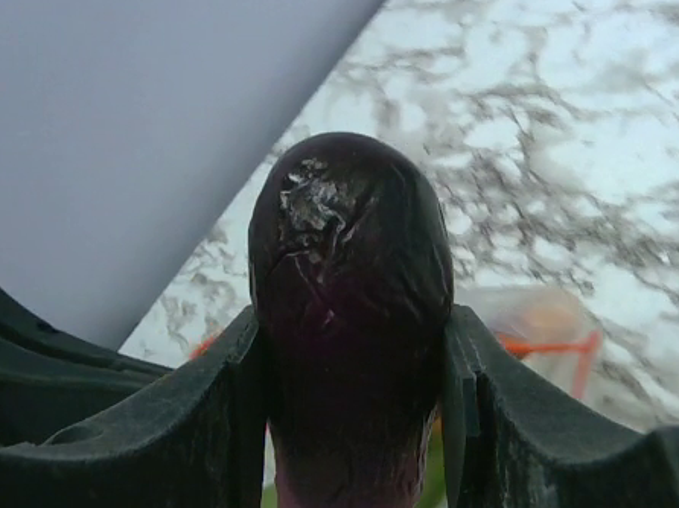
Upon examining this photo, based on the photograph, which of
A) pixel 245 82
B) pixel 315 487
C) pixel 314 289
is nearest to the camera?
pixel 314 289

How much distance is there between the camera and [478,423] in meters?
0.10

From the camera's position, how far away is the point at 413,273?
0.12 meters

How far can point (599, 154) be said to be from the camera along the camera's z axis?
48.0 centimetres

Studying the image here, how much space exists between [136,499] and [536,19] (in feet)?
2.07

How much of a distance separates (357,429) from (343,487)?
0.056ft

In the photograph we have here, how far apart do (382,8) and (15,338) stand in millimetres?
638

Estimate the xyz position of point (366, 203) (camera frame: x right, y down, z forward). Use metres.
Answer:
(0.005, -0.010, 0.114)

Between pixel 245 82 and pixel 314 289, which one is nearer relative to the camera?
pixel 314 289

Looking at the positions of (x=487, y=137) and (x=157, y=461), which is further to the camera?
(x=487, y=137)

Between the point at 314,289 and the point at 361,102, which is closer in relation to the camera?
the point at 314,289

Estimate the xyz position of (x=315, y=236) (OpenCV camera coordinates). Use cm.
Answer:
(-0.4, -0.3, 11.4)

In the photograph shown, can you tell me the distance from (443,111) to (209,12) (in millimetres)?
278

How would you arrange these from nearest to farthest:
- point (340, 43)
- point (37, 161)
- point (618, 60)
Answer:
point (618, 60) < point (37, 161) < point (340, 43)

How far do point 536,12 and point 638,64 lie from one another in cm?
14.0

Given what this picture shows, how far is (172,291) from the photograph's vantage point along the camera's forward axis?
693mm

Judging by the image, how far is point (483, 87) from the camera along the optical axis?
1.926 feet

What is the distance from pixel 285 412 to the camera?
0.13m

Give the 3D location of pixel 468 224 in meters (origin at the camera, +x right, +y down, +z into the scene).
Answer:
(0.113, -0.026, 0.517)

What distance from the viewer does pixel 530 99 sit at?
0.55 metres

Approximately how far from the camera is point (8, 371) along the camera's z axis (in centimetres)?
21.7

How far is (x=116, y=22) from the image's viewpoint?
1.979 ft

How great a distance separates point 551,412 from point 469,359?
27 mm
